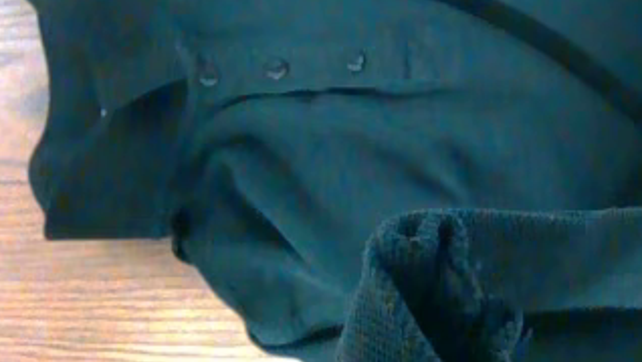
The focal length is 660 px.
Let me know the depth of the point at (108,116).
I'd estimate 403 mm.

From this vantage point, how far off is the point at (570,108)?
Around 297 mm.

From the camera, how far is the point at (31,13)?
The camera is 480 mm from the point at (31,13).

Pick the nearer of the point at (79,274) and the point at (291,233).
The nearer one is the point at (291,233).

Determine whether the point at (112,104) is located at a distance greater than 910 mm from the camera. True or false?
false

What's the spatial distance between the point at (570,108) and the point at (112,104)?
Estimated: 257 mm.

